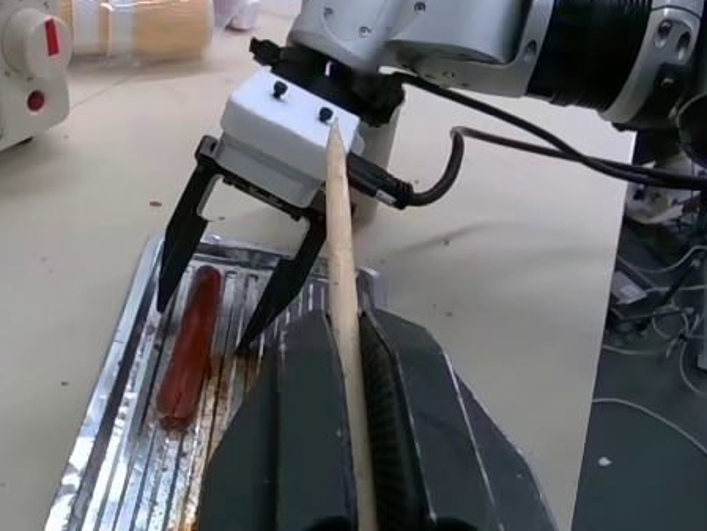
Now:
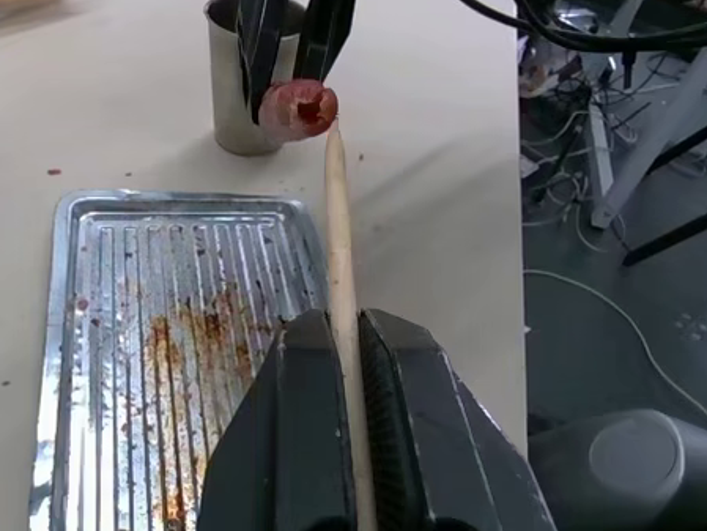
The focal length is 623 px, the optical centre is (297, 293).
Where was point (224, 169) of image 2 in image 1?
hidden
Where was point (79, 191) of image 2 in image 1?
hidden
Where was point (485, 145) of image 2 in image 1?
[579, 253]
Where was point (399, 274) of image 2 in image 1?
[463, 362]
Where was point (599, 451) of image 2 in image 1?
out of view
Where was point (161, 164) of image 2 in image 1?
[255, 215]
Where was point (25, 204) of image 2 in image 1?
[124, 228]
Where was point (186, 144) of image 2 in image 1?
hidden
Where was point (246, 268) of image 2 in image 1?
hidden
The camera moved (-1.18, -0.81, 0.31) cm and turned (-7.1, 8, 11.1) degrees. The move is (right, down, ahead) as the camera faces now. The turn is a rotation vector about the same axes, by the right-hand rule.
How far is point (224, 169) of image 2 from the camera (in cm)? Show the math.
Same point in image 1: hidden, so can't triangulate
Estimated depth ≈ 37.6 cm
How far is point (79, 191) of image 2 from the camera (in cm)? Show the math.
Same point in image 1: hidden, so can't triangulate
Estimated depth ≈ 32.7 cm
